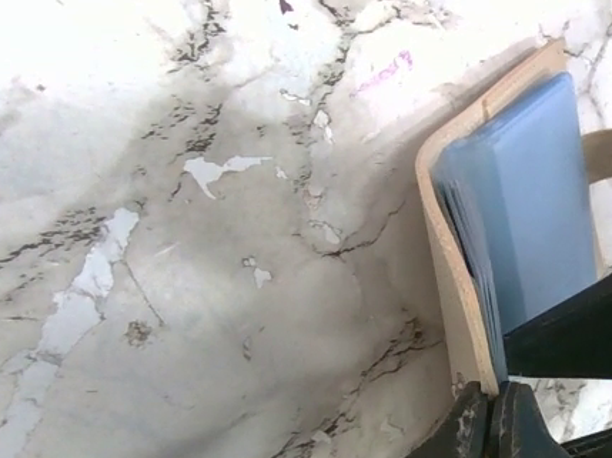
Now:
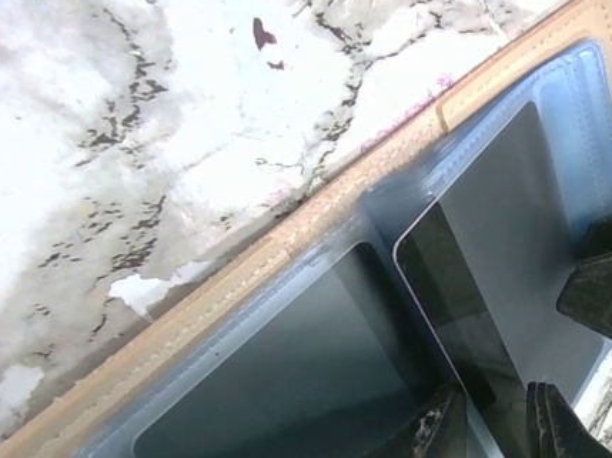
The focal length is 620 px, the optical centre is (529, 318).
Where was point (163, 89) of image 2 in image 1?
[223, 30]
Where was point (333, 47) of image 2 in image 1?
[329, 20]
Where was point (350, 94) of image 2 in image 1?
[341, 55]
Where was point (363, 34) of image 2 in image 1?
[349, 15]
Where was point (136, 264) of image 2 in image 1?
[201, 149]
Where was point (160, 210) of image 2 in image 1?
[218, 113]
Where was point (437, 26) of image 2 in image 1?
[397, 16]
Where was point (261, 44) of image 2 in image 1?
[284, 11]
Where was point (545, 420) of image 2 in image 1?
on the gripper
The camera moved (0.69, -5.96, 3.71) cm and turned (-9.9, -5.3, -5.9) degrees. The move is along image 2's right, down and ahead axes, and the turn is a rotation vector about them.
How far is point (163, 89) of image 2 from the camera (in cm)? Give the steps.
In image 1: (223, 30)
Lens distortion: small
With the camera's turn undone = (223, 30) rotated by (9.9, 5.3, 5.9) degrees = (302, -128)
Parallax in y = -128 - 89 = -217 px
Pixels from centre = -128 - 318 = -446 px
Depth = (focal length × move down - pixels from centre × move ahead) / parallax = (620 × (-5.96) - (-446) × 3.71) / (-217) = (-3695.2 - (-1654.66)) / (-217) = -2040.54 / (-217) = 9.4 cm
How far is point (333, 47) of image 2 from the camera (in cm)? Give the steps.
In image 1: (329, 20)
Lens distortion: small
With the camera's turn undone = (329, 20) rotated by (9.9, 5.3, 5.9) degrees = (412, -134)
Parallax in y = -134 - 47 = -181 px
Pixels from centre = -134 - 318 = -452 px
Depth = (focal length × move down - pixels from centre × move ahead) / parallax = (620 × (-5.96) - (-452) × 3.71) / (-181) = (-3695.2 - (-1676.92)) / (-181) = -2018.28 / (-181) = 11.2 cm
